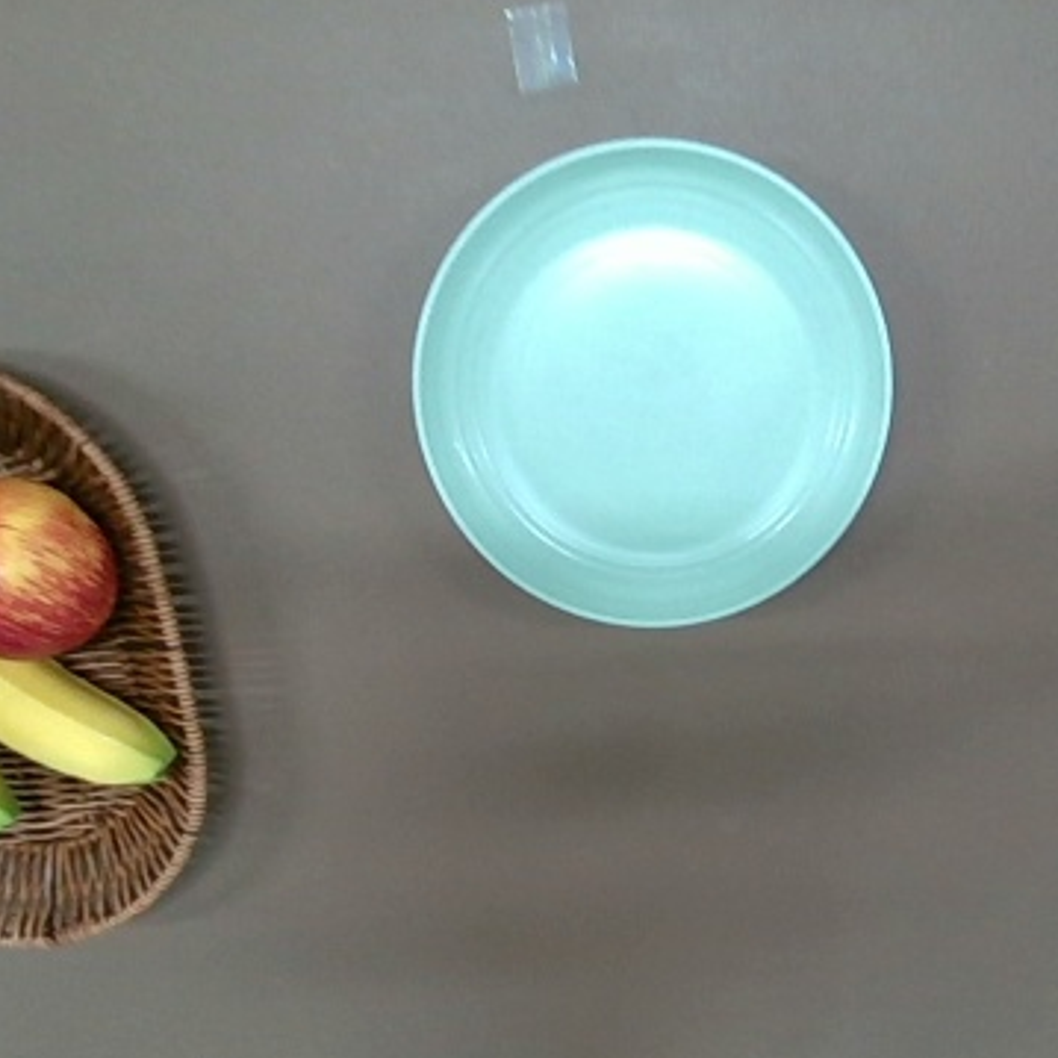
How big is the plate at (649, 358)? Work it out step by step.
Real span ≈ 19.7 cm
Opposite edges: (652, 139), (652, 626)
Apparent span = 626 - 139 = 487 px
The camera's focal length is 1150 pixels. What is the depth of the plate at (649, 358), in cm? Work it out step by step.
Distance = focal length · real span / apparent span = 1150 · 19.7 / 487 = 46.5 cm
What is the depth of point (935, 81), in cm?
45.4
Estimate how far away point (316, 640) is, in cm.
52.9
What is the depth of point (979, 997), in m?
0.580
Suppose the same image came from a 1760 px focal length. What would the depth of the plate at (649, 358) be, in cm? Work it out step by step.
Distance = focal length · real span / apparent span = 1760 · 19.7 / 487 = 71.2 cm
